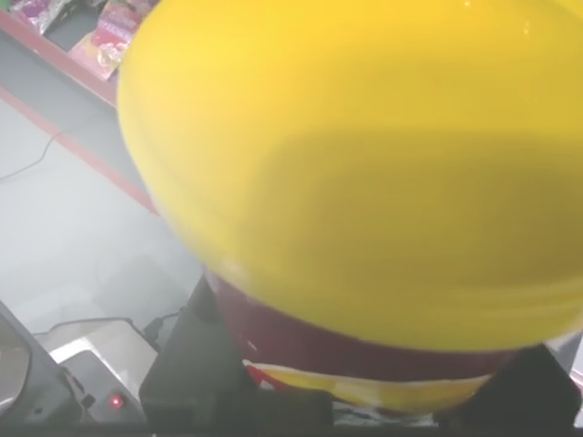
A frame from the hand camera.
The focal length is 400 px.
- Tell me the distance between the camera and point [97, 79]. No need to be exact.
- 805 millimeters.
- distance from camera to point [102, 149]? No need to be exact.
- 1180 millimeters.
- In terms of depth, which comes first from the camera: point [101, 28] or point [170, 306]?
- Point [101, 28].
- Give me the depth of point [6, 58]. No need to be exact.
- 1288 millimeters.
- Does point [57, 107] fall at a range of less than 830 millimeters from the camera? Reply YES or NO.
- NO.
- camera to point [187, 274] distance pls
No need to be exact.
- 1162 millimeters.
